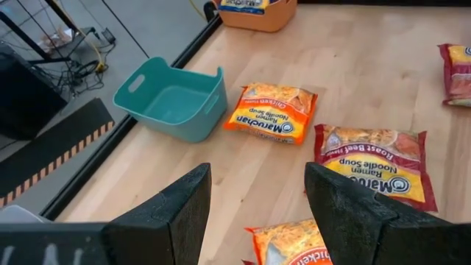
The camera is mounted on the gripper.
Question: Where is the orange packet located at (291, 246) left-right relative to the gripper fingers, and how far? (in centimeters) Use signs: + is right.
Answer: 5.2

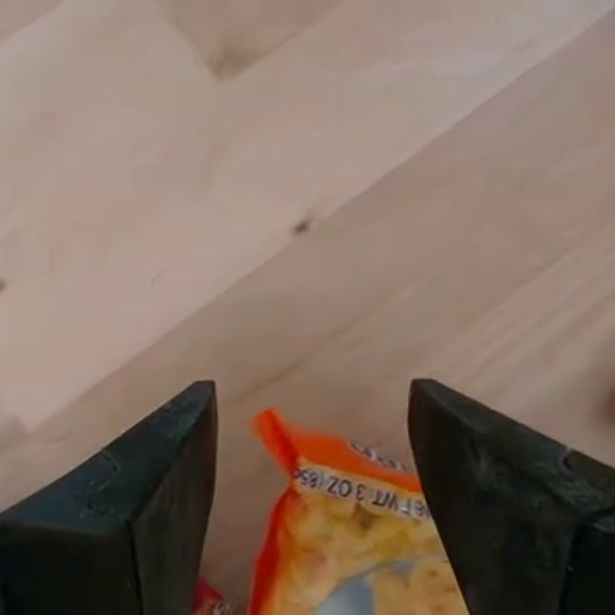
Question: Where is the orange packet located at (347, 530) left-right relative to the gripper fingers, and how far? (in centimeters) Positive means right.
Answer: 0.8

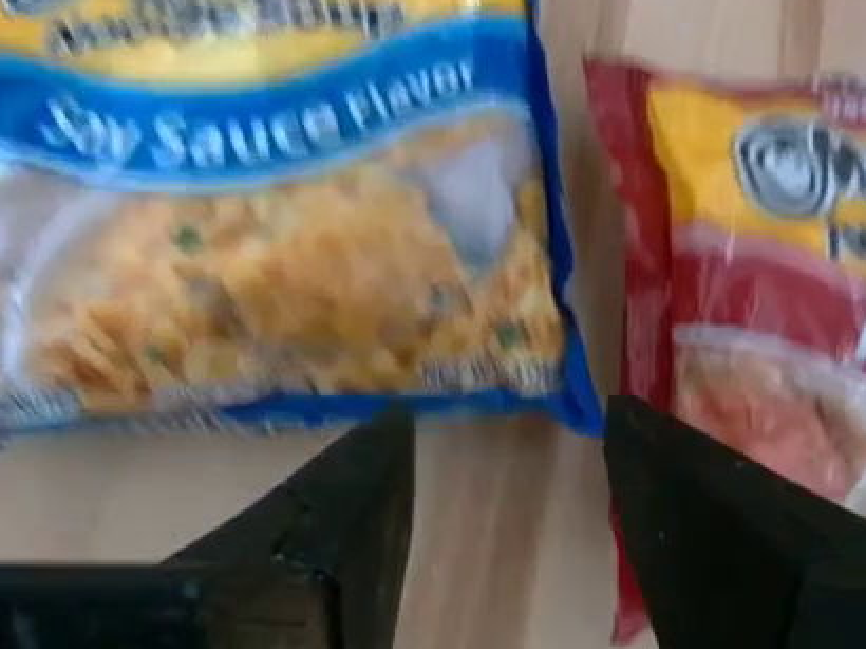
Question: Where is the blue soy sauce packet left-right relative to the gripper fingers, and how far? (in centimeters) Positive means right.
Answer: -4.6

